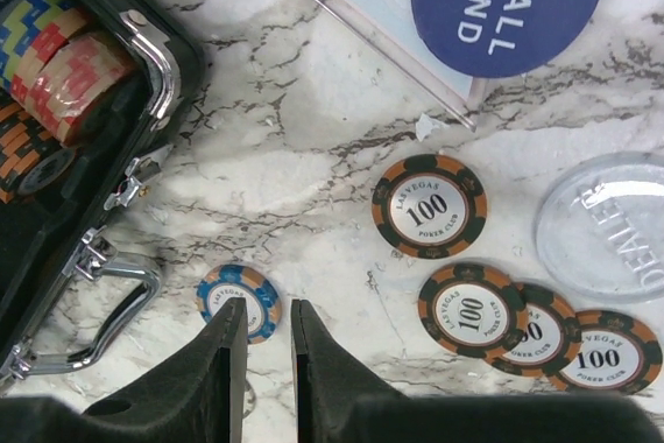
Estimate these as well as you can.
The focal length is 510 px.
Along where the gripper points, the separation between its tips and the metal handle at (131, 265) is 53 mm.
